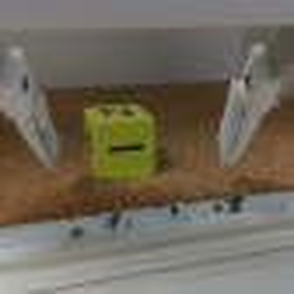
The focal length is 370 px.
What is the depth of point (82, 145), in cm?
25.6
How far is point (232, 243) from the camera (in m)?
0.17
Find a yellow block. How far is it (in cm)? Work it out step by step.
Location: (120, 141)
Endpoints: (85, 141), (152, 141)
Apparent size = 152 - 85 = 67 px
Real size: about 3.6 cm
Distance from the camera = focal length * real size / apparent size = 370 * 3.6 / 67 = 19.9 cm
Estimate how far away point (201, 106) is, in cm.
36.5
